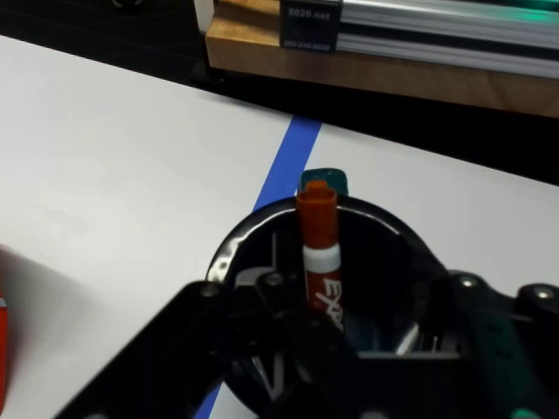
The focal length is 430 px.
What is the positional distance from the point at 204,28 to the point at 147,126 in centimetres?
8.6

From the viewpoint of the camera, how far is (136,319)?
26.6 centimetres

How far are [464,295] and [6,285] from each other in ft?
0.918

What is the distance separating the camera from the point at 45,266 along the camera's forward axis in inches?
11.06

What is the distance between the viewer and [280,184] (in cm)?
31.1

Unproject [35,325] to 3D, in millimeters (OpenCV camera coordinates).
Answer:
(-153, 73, 263)

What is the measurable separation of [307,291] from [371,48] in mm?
173

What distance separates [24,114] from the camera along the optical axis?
338mm

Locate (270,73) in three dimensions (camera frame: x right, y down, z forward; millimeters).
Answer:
(-7, -101, 317)

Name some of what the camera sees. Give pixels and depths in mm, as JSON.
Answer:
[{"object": "bench", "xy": [414, 78], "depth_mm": 298}, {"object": "marker", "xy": [321, 256], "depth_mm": 192}]

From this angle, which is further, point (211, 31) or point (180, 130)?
point (180, 130)

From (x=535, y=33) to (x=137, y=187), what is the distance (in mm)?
274

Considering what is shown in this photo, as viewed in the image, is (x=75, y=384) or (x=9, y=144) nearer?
(x=75, y=384)

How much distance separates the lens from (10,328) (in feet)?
0.861

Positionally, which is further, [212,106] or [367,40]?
[212,106]

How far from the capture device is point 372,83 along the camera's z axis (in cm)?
30.8

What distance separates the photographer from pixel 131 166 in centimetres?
31.7

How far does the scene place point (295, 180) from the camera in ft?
1.026
